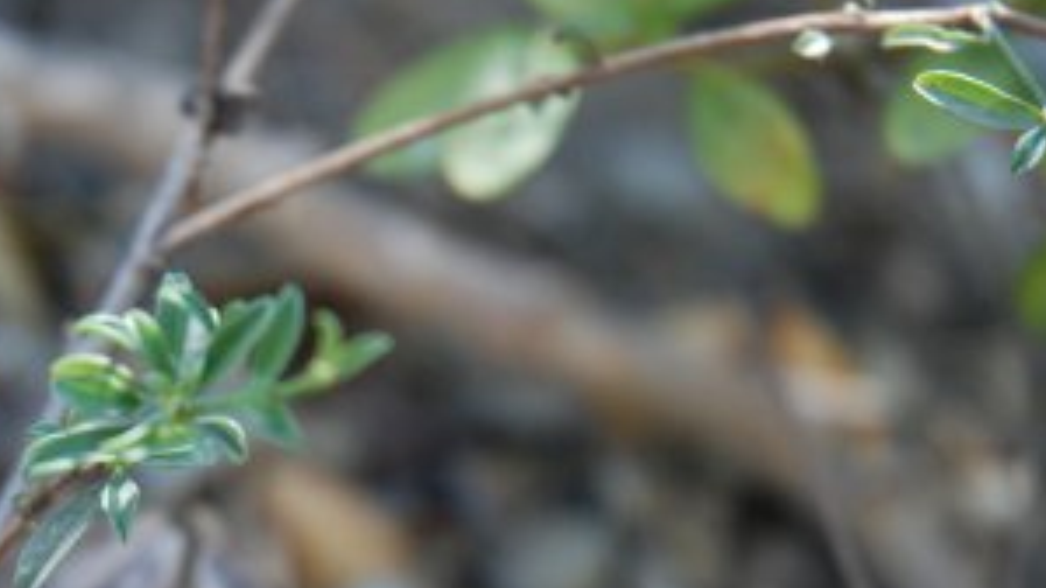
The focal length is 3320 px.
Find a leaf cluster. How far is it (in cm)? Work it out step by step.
Position in the image: (173, 404)
Endpoints: (19, 554), (330, 313)
Apparent size = √((330 - 19)² + (554 - 313)²) = 393 px
Real size ≈ 3.5 cm
Depth = focal length · real size / apparent size = 3320 · 3.5 / 393 = 29.6 cm
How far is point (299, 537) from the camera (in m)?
0.48
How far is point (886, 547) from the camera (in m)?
0.48
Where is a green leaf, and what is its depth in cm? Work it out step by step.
Position in the image: (484, 138)
Endpoints: (372, 166), (578, 61)
Apparent size = √((578 - 372)² + (166 - 61)²) = 231 px
Real size ≈ 2.5 cm
Depth = focal length · real size / apparent size = 3320 · 2.5 / 231 = 35.9 cm
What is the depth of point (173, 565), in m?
0.37
